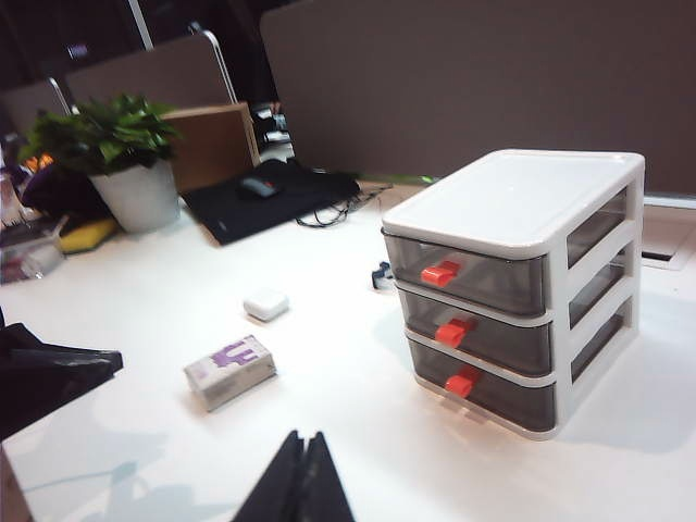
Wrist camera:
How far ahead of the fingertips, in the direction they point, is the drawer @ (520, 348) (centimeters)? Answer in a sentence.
In the gripper's forward direction, the gap from the tips to the drawer @ (520, 348) measures 19.4 cm.
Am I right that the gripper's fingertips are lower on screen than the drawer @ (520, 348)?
Yes.
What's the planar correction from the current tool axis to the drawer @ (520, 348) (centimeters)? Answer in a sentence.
It's 11.7 cm to the right and 14.4 cm down in the gripper's frame.
